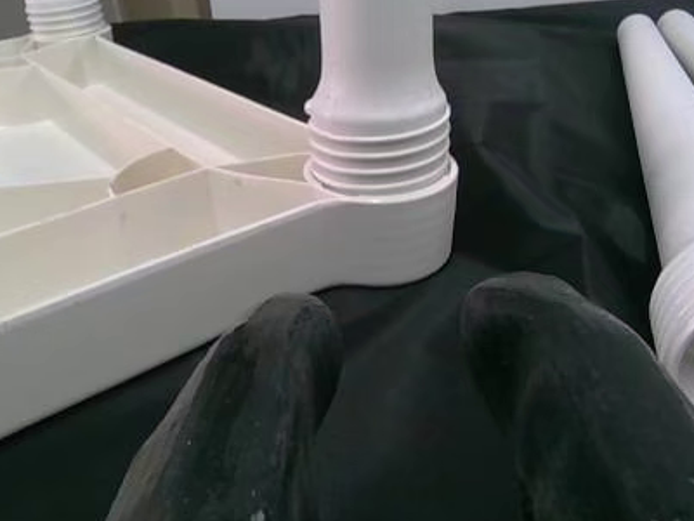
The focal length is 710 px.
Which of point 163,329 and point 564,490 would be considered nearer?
point 564,490

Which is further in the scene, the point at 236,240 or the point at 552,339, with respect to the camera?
the point at 236,240

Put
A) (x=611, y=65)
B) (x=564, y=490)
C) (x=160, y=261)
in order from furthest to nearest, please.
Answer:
(x=611, y=65), (x=160, y=261), (x=564, y=490)

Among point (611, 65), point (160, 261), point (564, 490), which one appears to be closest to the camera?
point (564, 490)

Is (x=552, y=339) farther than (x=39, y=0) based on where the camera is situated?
No

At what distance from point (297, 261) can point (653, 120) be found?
0.494ft

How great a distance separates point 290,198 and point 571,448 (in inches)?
6.77

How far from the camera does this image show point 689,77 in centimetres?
33.1

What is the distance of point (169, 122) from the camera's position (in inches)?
13.24

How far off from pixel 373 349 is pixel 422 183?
0.06 meters

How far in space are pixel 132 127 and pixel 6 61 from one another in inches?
5.39

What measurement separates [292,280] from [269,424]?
155 millimetres

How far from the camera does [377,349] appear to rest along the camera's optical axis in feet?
0.65

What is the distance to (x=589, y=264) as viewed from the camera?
220 millimetres

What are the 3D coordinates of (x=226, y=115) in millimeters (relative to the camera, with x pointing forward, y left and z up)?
(299, 52, 62)

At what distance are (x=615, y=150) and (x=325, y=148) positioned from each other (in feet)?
0.47

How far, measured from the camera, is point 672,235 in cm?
19.6

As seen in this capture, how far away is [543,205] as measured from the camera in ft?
0.84

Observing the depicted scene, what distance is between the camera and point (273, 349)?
0.248 feet

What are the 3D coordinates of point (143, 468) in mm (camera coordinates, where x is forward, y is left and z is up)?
(65, 19, -19)

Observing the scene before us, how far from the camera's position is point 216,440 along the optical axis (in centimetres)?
6.4

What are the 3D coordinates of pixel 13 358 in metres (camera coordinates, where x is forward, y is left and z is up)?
(0.173, 0.083, -0.024)

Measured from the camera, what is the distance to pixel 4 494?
6.31 inches
